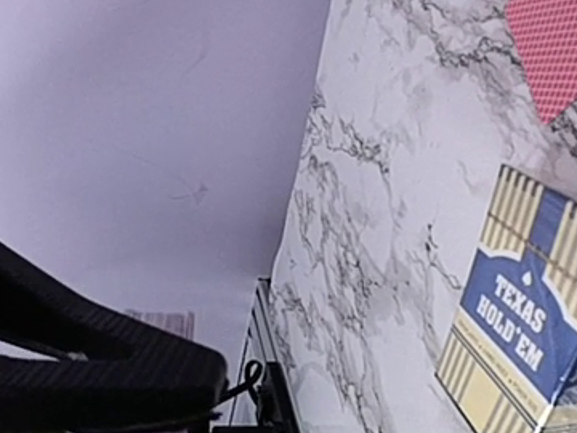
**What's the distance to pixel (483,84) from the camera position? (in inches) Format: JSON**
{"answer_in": 9.3}

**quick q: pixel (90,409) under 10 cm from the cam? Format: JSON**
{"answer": true}

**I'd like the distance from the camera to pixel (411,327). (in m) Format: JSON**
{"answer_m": 0.280}

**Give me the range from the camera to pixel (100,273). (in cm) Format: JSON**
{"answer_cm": 58.3}

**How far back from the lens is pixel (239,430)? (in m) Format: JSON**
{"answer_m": 0.441}

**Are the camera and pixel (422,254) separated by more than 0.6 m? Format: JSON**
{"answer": false}

